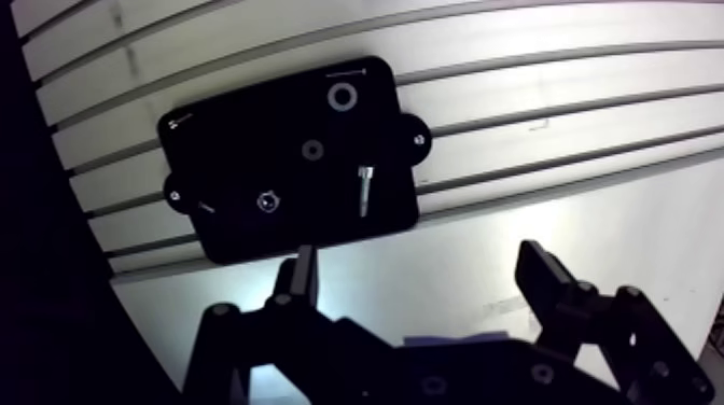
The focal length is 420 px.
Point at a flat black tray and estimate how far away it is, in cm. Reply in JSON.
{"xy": [249, 130], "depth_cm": 33.4}
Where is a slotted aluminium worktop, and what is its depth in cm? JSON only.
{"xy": [561, 120], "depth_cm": 33.3}
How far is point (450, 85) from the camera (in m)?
0.324
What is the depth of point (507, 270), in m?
0.388
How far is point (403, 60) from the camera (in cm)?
31.5
